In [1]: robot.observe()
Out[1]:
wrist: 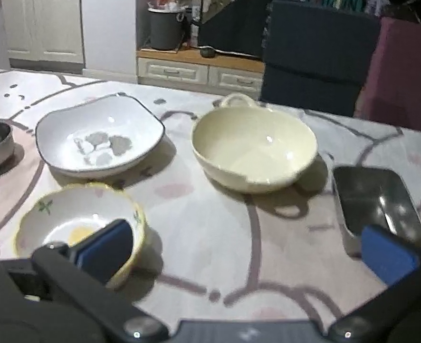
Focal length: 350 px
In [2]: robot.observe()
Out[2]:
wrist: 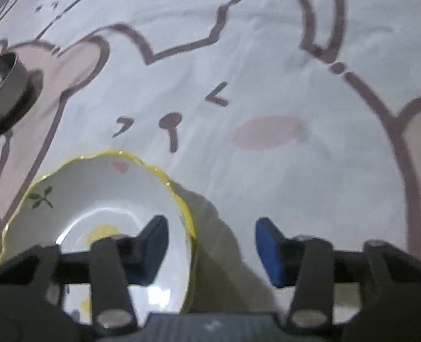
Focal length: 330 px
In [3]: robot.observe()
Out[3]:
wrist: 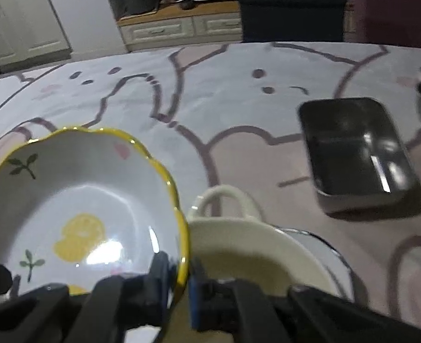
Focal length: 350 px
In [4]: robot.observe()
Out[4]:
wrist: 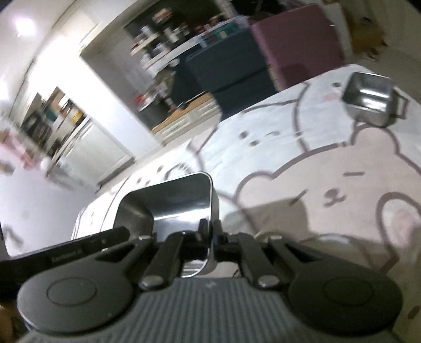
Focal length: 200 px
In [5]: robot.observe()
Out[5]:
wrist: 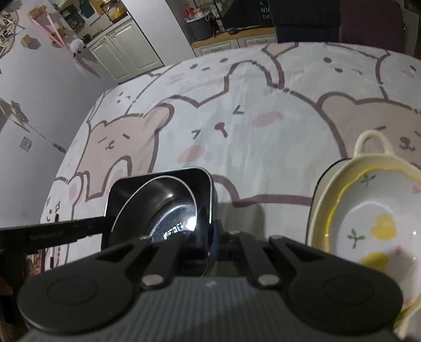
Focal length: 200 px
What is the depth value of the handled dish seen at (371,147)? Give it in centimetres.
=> about 21.3 centimeters
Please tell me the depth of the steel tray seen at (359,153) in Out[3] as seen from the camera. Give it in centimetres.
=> about 36.6 centimeters
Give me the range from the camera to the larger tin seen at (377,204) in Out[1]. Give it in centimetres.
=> about 48.4 centimeters
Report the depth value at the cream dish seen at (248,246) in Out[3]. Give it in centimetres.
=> about 25.9 centimeters
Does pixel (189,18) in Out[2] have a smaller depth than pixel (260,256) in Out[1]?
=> yes
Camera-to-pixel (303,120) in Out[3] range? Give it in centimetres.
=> about 36.0 centimeters
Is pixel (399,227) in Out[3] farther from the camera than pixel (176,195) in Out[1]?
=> no
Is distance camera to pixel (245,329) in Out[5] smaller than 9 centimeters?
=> yes
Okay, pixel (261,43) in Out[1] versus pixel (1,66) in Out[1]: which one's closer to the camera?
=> pixel (1,66) in Out[1]
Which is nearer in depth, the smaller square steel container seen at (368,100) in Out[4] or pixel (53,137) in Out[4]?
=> the smaller square steel container seen at (368,100) in Out[4]
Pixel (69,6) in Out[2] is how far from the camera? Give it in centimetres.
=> about 42.5 centimeters
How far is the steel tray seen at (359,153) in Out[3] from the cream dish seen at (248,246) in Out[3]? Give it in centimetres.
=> about 19.3 centimeters
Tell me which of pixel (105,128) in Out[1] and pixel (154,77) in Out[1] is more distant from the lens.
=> pixel (154,77) in Out[1]
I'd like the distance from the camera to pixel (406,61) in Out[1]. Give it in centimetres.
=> about 161.5 centimeters
